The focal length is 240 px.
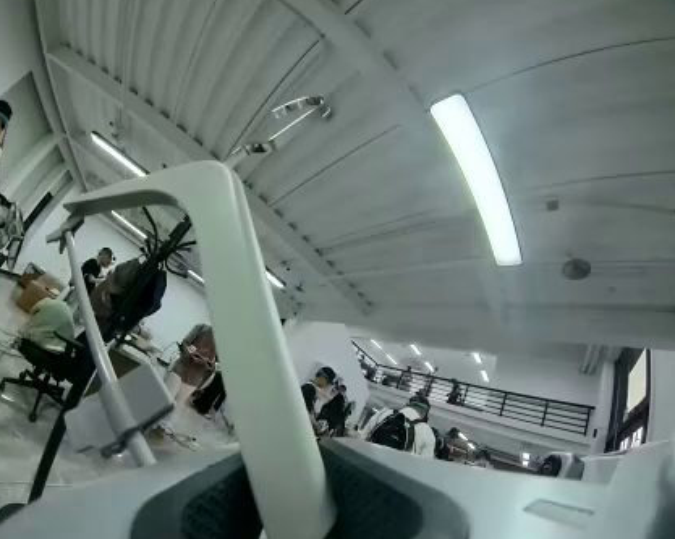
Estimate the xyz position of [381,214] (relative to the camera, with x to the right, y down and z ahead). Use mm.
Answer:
(436, -550, 2500)

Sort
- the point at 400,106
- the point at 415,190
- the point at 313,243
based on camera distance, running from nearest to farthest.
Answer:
1. the point at 400,106
2. the point at 415,190
3. the point at 313,243

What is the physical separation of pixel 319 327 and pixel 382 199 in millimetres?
3382

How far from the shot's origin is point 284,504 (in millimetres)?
60

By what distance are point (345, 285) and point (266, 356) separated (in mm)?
3700

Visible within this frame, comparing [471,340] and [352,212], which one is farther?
[471,340]

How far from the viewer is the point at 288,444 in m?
0.07

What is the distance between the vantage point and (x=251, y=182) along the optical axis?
283.5 centimetres

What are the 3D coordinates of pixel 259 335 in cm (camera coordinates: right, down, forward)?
(-2.8, 2.4, 8.4)

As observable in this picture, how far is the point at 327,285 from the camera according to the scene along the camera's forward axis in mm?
3720

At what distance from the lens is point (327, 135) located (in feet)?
6.59

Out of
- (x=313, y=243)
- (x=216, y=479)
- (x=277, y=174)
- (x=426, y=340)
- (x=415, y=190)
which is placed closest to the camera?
(x=216, y=479)

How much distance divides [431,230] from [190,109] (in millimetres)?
2722

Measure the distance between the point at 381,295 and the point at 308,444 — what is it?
3.69 meters

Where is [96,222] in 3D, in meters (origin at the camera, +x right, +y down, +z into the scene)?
(-4.797, -1.256, 3.641)

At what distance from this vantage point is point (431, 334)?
388.3 centimetres

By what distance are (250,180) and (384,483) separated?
317.2cm

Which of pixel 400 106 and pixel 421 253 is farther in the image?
pixel 421 253

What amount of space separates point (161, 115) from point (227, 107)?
1.00 meters

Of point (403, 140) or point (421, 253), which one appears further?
point (421, 253)

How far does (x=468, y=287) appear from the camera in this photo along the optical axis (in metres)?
2.68

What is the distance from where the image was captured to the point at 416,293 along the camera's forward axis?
10.725 feet

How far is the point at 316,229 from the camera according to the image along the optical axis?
3.12 metres
